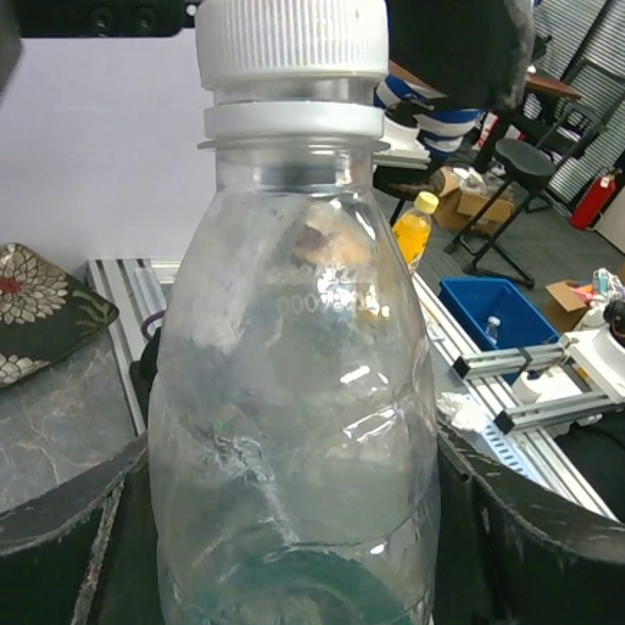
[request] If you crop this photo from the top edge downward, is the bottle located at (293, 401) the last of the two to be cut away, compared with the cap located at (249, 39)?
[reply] Yes
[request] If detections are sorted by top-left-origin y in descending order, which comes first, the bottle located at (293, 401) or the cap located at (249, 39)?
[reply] The bottle
